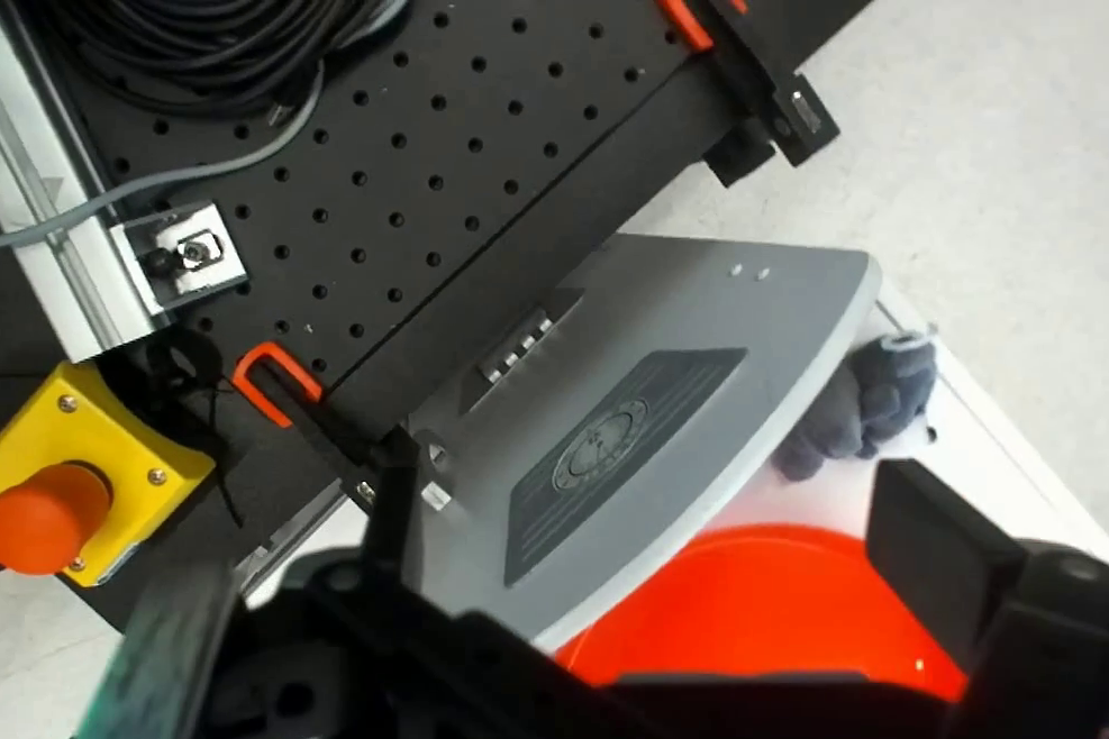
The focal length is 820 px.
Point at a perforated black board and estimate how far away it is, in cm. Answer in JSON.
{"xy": [463, 113], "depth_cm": 38.3}
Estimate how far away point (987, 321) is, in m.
1.200
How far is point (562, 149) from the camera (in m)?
0.392
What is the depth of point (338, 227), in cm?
39.1
